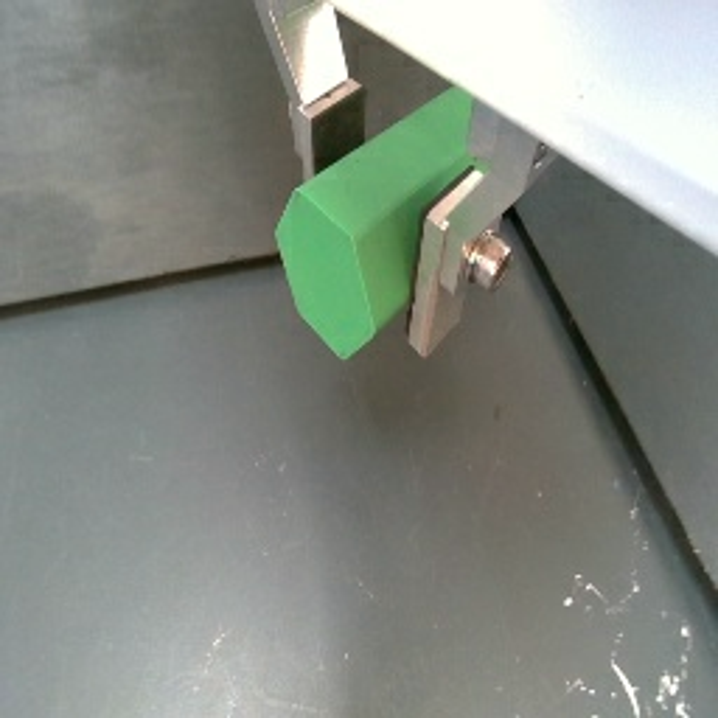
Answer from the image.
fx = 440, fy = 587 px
Q: Tell me the distance from the viewpoint to point x=307, y=279. Tell me briefly.
A: Point x=307, y=279 sits about 132 mm away.
Q: Estimate how far from the lens point x=716, y=497 is. Tell me briefly.
A: Roughly 158 mm.
Q: Who's closer to the camera, point x=276, y=377 or point x=438, y=298? Tell me briefly.
A: Point x=438, y=298 is in front.
Q: If I drew a straight line from point x=503, y=523 to point x=307, y=279, how long would it be? Tell me briefly.
A: About 106 mm apart.
Q: Estimate depth: point x=503, y=523. Tell me briefly.
A: The depth is 171 mm.
Q: Give me the depth of point x=65, y=573. Tell me briefly.
A: 158 mm from the camera.
Q: Say the depth of point x=93, y=461. Tell me briefly.
A: Depth: 178 mm.
